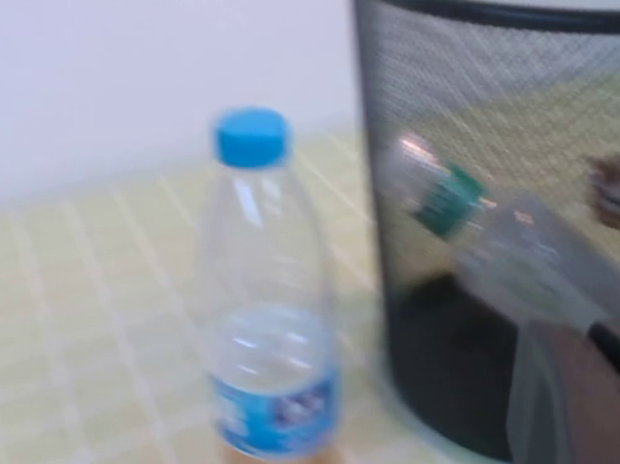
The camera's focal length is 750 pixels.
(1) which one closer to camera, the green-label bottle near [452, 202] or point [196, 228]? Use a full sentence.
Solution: From the camera's viewpoint, the closer of the green-label bottle near [452, 202] and point [196, 228] is the green-label bottle near [452, 202].
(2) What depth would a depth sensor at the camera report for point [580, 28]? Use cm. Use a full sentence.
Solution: Relative to the camera, point [580, 28] sits at a depth of 27.8 cm.
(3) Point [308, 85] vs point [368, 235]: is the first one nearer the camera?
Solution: no
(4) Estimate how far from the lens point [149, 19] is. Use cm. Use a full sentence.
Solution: The z-distance from the camera to point [149, 19] is 68.9 cm.
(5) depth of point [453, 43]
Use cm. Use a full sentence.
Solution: Seen from the camera, point [453, 43] lies at a depth of 31.4 cm.
